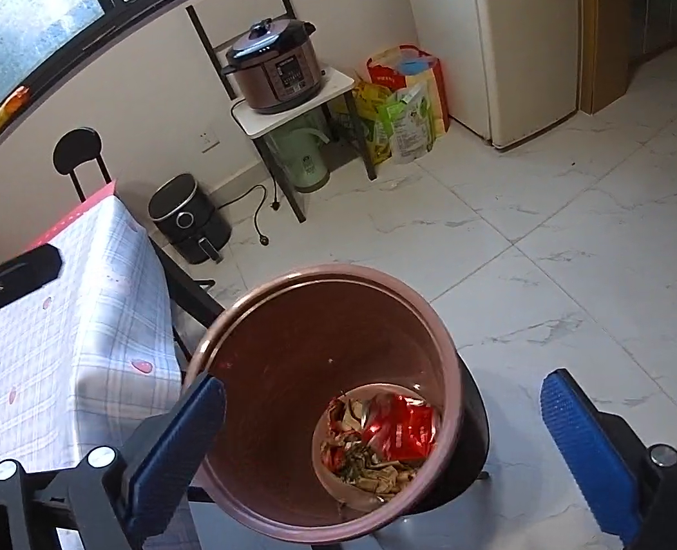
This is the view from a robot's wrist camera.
Can you tell how far the spot at pixel <387, 136> is from the camera?

1.44 metres

dist the spot at pixel <399, 257> to the spot at pixel <550, 16>?

1.01 metres

Find the real distance, not the image one, between the spot at pixel <546, 107> and the spot at pixel <255, 2>.

1.19 metres

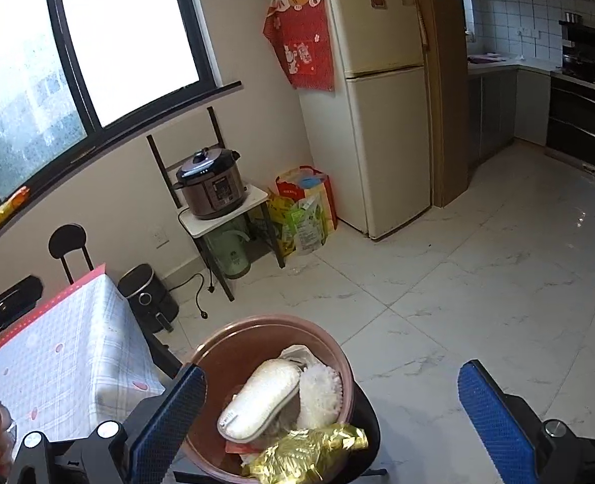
Can you tell how far the spot at pixel <472, 441> is from the camera?

0.74 metres

dist the spot at pixel <466, 103> to the spot at pixel <472, 441>?

1.69 metres

Find the real distance, not the image one, between the spot at pixel <482, 413> and the spot at pixel <196, 391>.

0.10 metres

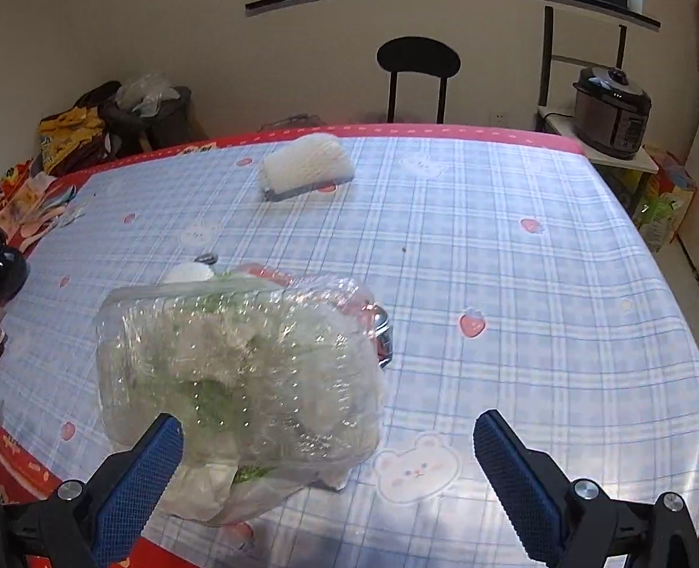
Can you tell how far the spot at pixel <200, 353> is from the camera?

0.19 metres

dist the spot at pixel <234, 88> to the spot at pixel <205, 43>?

0.23 metres

Find the real distance, not the image one, between the spot at pixel <149, 132> and the spot at pixel <178, 69>.

0.28 metres

